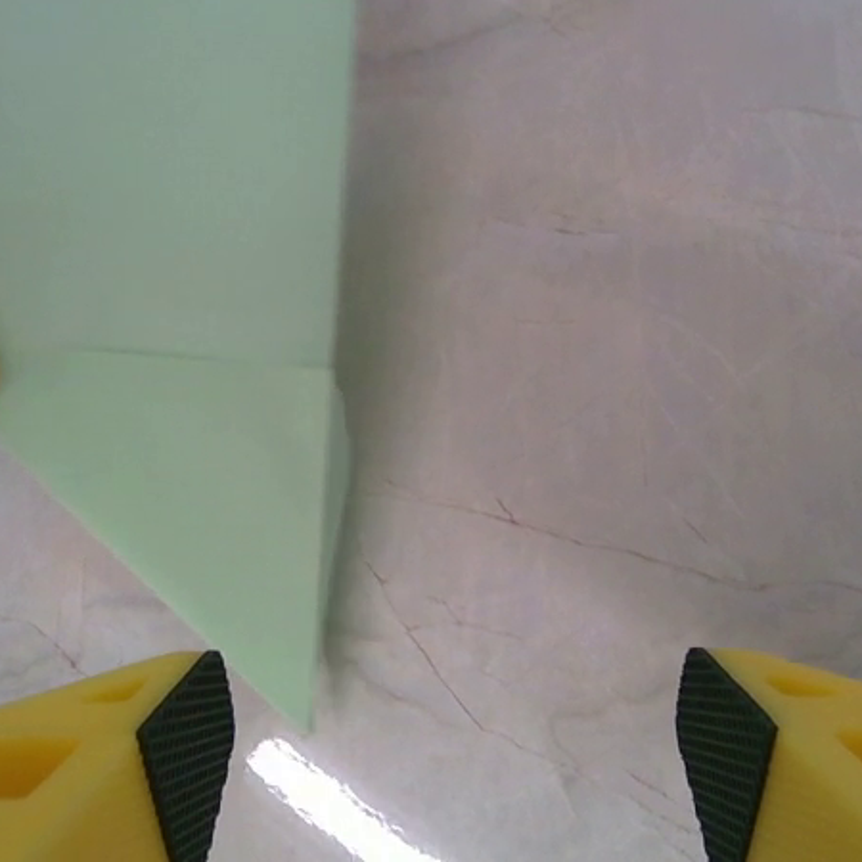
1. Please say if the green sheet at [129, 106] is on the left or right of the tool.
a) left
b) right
a)
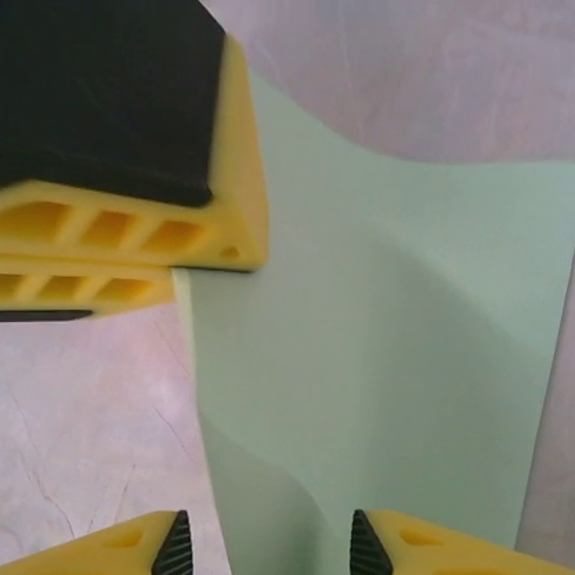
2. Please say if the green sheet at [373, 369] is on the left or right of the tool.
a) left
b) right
b)
